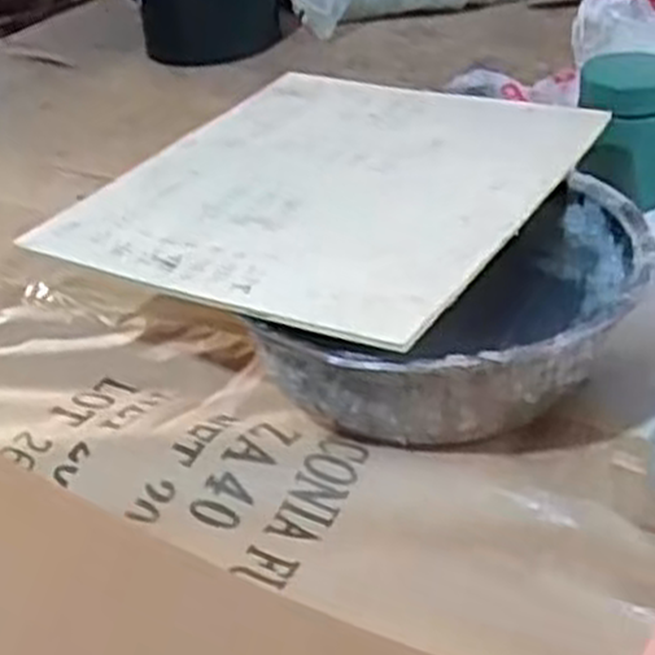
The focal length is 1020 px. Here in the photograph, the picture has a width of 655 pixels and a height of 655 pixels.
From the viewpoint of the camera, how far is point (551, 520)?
0.451 metres

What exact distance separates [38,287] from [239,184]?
177 millimetres

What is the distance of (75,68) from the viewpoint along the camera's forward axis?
107.3 centimetres

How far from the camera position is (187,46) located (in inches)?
42.04

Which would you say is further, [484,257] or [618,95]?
[618,95]

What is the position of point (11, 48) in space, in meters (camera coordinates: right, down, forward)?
(-0.357, -0.315, 1.130)

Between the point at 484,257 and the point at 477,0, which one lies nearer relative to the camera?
the point at 484,257

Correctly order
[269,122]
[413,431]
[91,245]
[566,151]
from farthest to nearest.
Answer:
1. [269,122]
2. [566,151]
3. [91,245]
4. [413,431]

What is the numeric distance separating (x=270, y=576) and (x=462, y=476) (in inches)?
3.89

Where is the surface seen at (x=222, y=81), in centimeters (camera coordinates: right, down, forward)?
(-10.3, -24.2, 98.6)

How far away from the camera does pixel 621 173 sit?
0.674 meters

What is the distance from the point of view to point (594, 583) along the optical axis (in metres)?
0.421

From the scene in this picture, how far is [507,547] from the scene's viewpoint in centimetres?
44.2

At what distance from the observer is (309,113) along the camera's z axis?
0.680 m

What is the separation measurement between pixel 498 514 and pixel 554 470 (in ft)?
0.129

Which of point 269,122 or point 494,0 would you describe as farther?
point 494,0

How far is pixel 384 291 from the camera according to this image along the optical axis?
474 mm

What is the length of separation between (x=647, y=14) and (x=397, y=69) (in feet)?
0.937

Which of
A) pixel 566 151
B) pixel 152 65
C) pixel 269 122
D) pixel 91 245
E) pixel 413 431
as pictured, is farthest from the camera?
pixel 152 65

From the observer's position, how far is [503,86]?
79.2cm

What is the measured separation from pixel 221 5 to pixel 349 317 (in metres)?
0.695

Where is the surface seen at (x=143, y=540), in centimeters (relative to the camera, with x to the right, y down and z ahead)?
(-7.8, 9.0, 43.3)

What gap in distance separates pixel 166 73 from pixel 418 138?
48.4 centimetres
